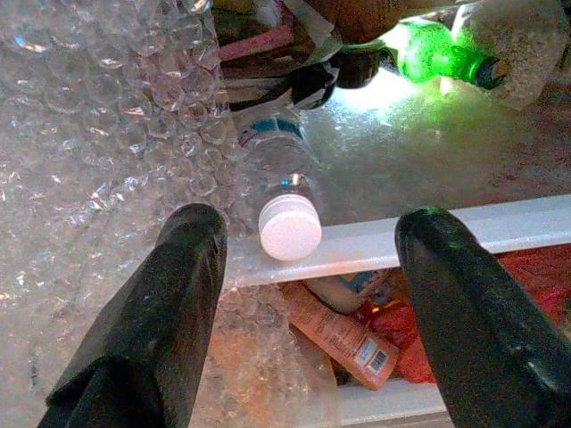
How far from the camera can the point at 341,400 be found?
0.365m

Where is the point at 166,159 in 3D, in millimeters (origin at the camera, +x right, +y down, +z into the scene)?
(-39, -17, 118)

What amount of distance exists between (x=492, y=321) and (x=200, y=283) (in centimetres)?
5.4

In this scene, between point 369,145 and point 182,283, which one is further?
point 369,145

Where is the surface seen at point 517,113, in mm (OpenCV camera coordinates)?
(242, -105, 378)

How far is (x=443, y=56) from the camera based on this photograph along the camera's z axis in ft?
1.352

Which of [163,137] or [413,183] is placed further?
[413,183]

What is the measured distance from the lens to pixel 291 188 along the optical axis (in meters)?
0.181

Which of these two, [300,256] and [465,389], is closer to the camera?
[465,389]

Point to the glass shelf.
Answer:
(463, 169)

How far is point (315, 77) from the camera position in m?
0.360

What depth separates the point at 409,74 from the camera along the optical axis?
1.442ft

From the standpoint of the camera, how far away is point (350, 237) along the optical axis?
0.210 metres

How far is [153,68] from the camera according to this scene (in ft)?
0.343

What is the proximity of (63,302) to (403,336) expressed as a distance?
13.42 inches

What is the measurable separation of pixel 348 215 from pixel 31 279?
189mm

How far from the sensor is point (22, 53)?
0.287 ft

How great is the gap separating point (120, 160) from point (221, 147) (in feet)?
0.112
